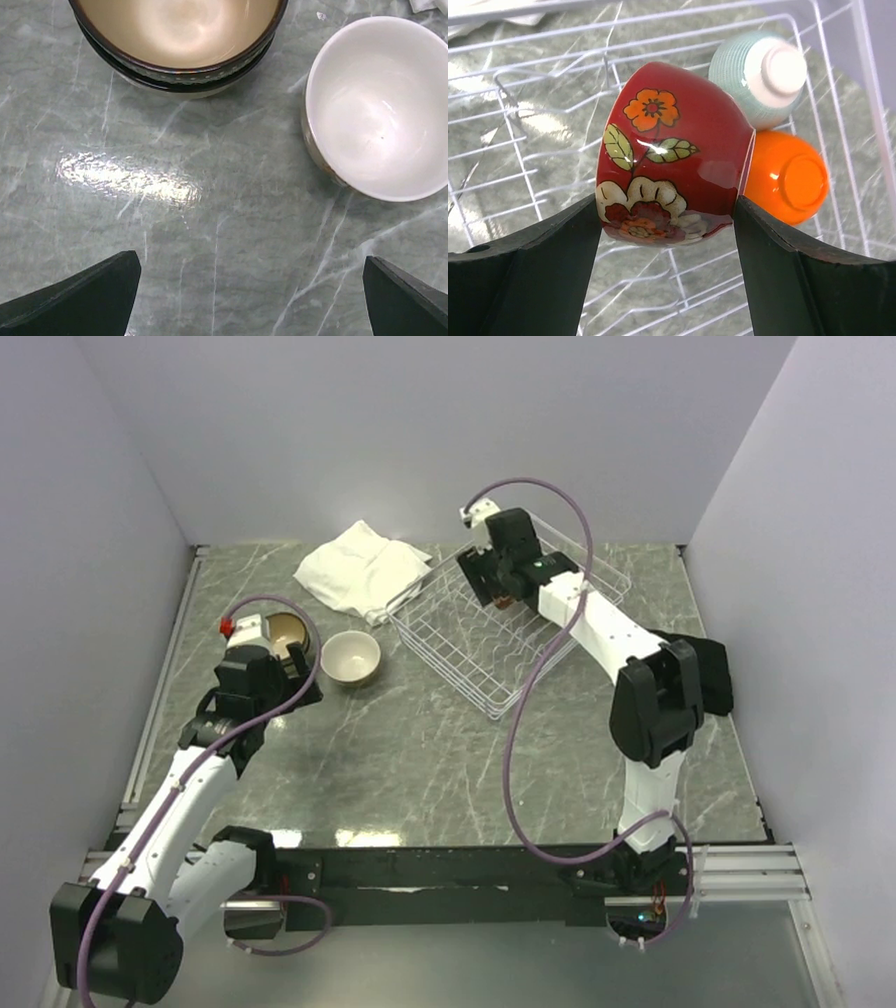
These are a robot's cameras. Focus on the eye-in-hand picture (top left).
forward TCP travel left to the white bowl at (388, 108) - 16.4 centimeters.
the white bowl at (388, 108) offset left or right of the jaws - 9.4 centimeters to the right.
